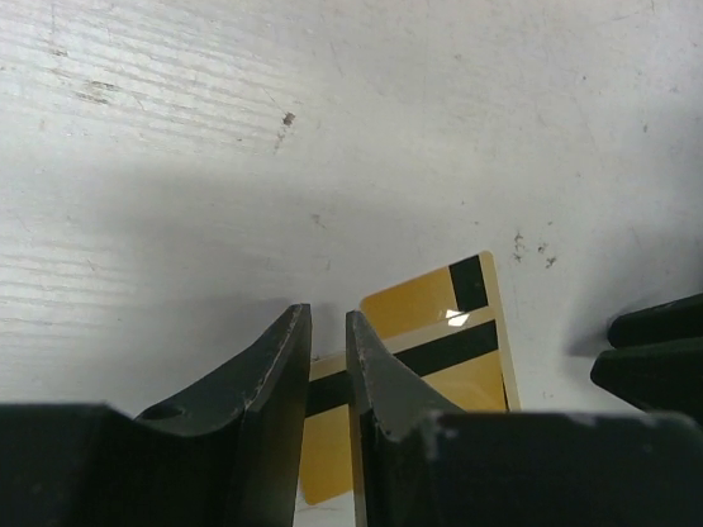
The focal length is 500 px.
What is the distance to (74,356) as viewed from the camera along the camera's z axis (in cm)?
14.3

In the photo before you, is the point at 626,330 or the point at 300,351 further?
the point at 626,330

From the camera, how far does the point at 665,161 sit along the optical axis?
20.4 centimetres

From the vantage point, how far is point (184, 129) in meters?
0.142

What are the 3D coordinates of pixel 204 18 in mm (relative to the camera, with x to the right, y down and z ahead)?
(-41, -69, 138)

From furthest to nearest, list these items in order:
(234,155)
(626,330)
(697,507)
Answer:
(626,330)
(234,155)
(697,507)

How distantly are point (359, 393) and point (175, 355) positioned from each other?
8.7 cm

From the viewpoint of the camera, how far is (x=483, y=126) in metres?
0.174

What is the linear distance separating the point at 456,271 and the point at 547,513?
0.154 meters

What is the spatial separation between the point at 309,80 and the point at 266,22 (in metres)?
0.020

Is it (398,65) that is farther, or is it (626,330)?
(626,330)

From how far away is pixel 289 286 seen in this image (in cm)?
16.1

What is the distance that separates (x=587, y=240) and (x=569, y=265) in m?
0.012

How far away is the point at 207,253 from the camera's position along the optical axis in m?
0.151

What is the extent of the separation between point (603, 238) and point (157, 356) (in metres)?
0.173

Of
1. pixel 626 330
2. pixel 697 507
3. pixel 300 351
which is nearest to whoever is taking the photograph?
pixel 697 507

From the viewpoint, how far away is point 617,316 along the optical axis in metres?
0.212

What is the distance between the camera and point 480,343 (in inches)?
7.52

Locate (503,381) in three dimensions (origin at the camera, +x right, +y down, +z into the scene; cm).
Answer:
(6.0, 4.7, 19.8)

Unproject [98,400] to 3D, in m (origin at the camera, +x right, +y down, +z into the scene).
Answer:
(-0.076, 0.041, 0.148)

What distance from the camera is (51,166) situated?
13.2 cm

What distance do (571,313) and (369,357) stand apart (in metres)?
0.132

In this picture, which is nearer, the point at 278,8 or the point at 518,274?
the point at 278,8
